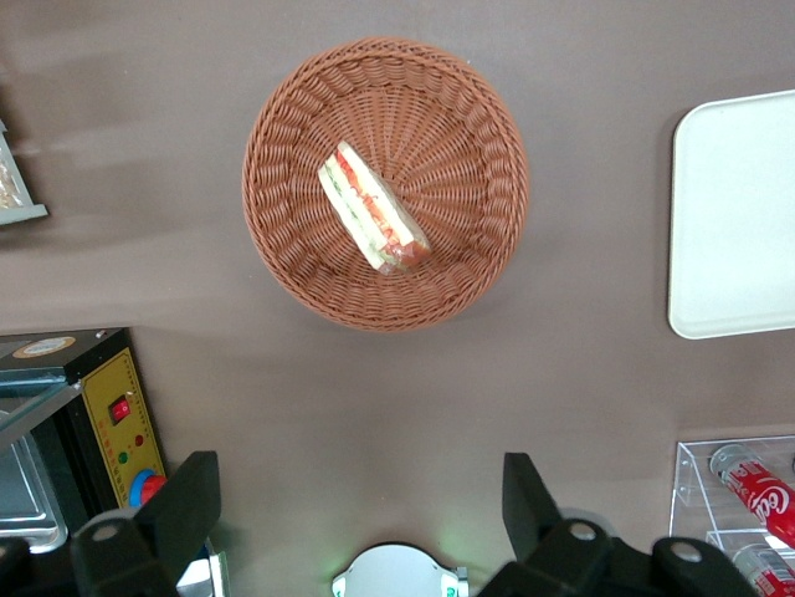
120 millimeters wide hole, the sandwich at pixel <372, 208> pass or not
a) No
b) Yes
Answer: b)
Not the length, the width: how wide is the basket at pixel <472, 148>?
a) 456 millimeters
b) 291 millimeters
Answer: b)
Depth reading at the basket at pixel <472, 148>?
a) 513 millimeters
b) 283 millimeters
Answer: a)
